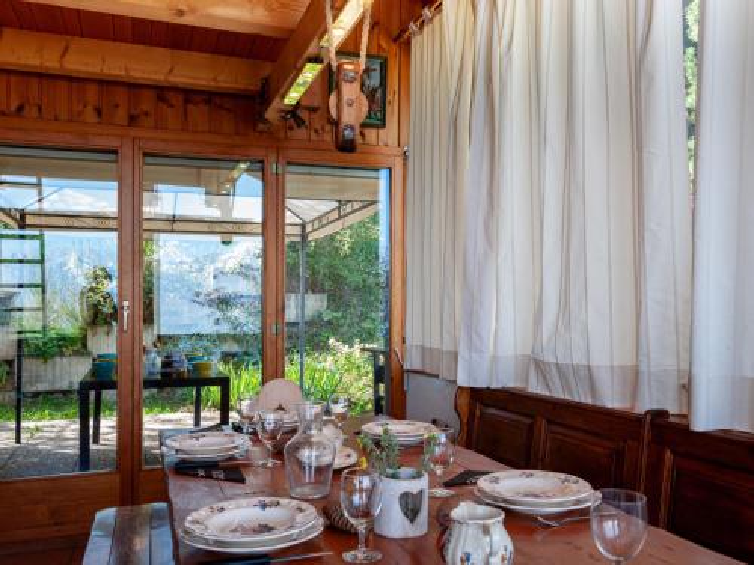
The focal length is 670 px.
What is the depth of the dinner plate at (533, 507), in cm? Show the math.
Opposite edges: (475, 496), (592, 500)
Physical span ≈ 25.4 cm
Span in the image = √((592 − 475)² + (500 − 496)²) = 117 px
Depth = focal length × physical span / span in the image = 670 × 25.4 / 117 = 145.5 cm
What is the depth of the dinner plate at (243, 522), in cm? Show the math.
Opposite edges: (182, 528), (318, 513)
Physical span ≈ 28.5 cm
Span in the image = √((318 − 182)² + (528 − 513)²) = 137 px
Depth = focal length × physical span / span in the image = 670 × 28.5 / 137 = 139.4 cm
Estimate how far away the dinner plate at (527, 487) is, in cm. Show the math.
Opposite edges: (475, 484), (593, 491)
Physical span ≈ 28.2 cm
Span in the image = √((593 − 475)² + (491 − 484)²) = 118 px
Depth = focal length × physical span / span in the image = 670 × 28.2 / 118 = 160.1 cm
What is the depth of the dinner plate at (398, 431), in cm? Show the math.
Opposite edges: (361, 429), (435, 429)
Physical span ≈ 25.5 cm
Span in the image = 435 − 361 = 74 px
Depth = focal length × physical span / span in the image = 670 × 25.5 / 74 = 230.9 cm
